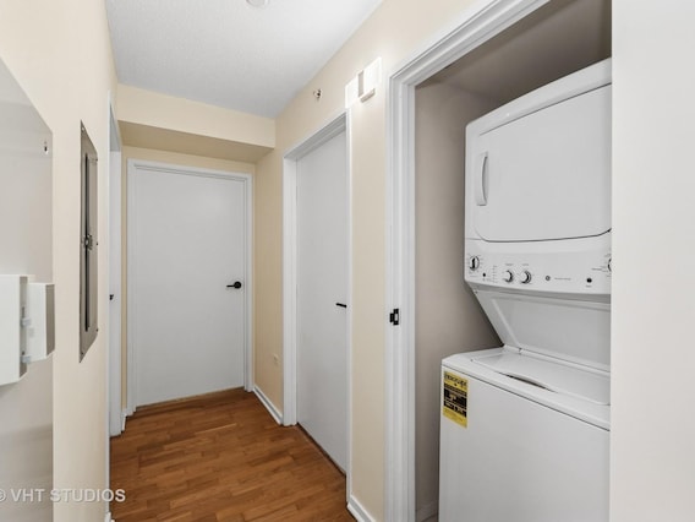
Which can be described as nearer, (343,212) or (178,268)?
(343,212)

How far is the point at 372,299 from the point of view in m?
1.68

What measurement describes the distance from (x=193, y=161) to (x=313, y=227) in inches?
55.7

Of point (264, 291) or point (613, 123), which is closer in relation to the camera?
point (613, 123)

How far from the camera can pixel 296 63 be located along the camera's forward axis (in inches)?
82.6

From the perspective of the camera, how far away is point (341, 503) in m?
1.86

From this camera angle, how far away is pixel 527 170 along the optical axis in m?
1.32

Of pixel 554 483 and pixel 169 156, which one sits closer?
pixel 554 483

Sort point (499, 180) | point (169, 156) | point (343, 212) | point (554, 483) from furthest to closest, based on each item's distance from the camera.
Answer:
point (169, 156) → point (343, 212) → point (499, 180) → point (554, 483)

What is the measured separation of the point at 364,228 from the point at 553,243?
0.81 m

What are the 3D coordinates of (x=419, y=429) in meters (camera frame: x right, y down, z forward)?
(0.34, 0.80, 1.70)

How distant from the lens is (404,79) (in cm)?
151

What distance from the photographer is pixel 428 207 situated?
1.72 metres

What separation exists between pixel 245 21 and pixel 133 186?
69.9 inches

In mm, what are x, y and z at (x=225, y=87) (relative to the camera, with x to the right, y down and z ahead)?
(-812, -1152, 2369)

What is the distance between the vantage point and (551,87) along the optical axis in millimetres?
1230

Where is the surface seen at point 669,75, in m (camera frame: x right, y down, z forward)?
(0.62, -0.35, 0.69)

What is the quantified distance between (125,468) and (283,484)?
97 centimetres

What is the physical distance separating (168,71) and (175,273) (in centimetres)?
160

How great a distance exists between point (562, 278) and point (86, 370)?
5.08ft

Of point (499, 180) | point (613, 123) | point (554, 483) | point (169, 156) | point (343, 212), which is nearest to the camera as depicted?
point (613, 123)

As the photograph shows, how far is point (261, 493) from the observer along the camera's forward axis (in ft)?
6.28

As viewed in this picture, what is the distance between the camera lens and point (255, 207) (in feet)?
10.9
